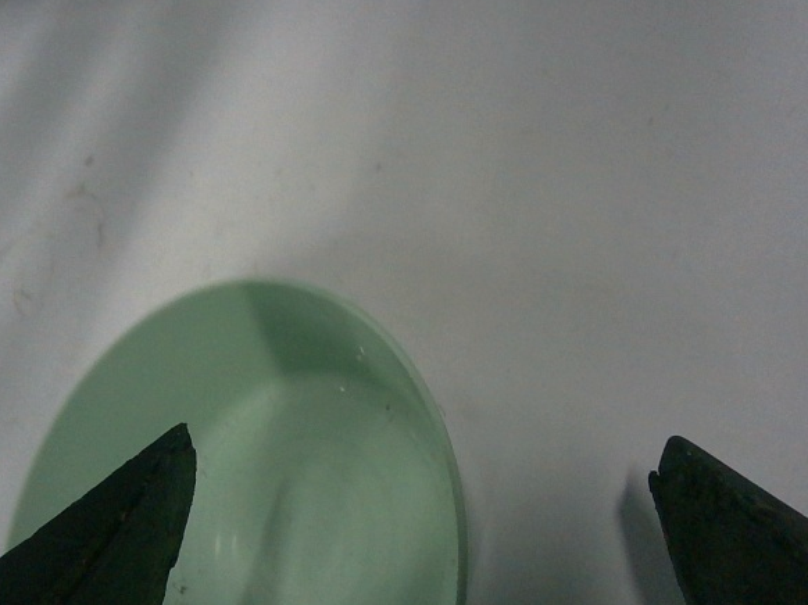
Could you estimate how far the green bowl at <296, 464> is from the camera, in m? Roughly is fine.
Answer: Maybe 0.16m.
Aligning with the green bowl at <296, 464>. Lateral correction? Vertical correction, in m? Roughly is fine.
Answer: Correction is 0.03m to the left and 0.05m down.
